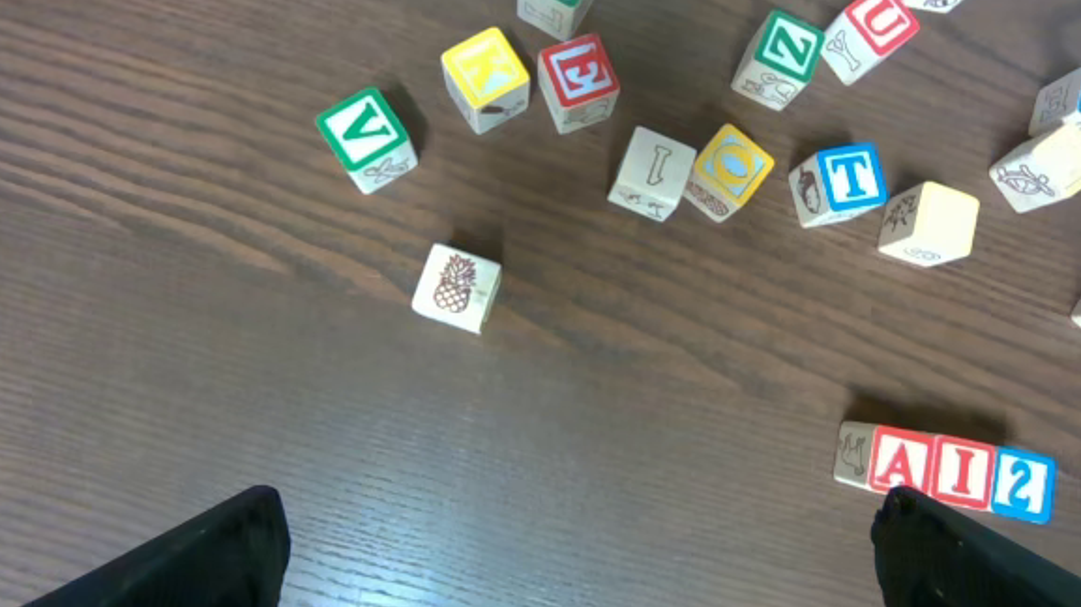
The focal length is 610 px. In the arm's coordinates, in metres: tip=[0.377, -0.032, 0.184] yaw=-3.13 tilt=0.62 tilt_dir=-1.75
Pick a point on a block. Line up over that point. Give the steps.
Block: pixel (360, 128)
Where the gripper would land: (518, 440)
Error right in the image ≈ -0.071 m
Error up in the image ≈ 0.133 m
Image right, in the arm's axes = (cos(yaw), sin(yaw)) = (cos(-3.13), sin(-3.13)) = (-1.000, -0.012)
Image up, in the arm's axes = (-sin(yaw), cos(yaw)) = (0.012, -1.000)
Move = error right * image right + error up * image up = -0.071 * (-1.000, -0.012) + 0.133 * (0.012, -1.000) = (0.073, -0.132) m
Goal = tip + move = (0.377, -0.032) + (0.073, -0.132) = (0.450, -0.164) m
Distance to move = sqrt(0.073^2 + (-0.132)^2) = 0.151 m
Lined up before the move (within 0.02 m)? 0.151 >= 0.02, so no
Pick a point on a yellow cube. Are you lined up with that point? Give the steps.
Yellow cube: pixel (928, 233)
Where the gripper would land: (518, 440)
Error right in the image ≈ 0.189 m
Error up in the image ≈ 0.097 m
Image right, in the arm's axes = (cos(yaw), sin(yaw)) = (cos(-3.13), sin(-3.13)) = (-1.000, -0.012)
Image up, in the arm's axes = (-sin(yaw), cos(yaw)) = (0.012, -1.000)
Move = error right * image right + error up * image up = 0.189 * (-1.000, -0.012) + 0.097 * (0.012, -1.000) = (-0.188, -0.099) m
Goal = tip + move = (0.377, -0.032) + (-0.188, -0.099) = (0.189, -0.131) m
Distance to move = sqrt((-0.188)^2 + (-0.099)^2) = 0.212 m
Lined up (within 0.02 m)? 0.212 >= 0.02, so no
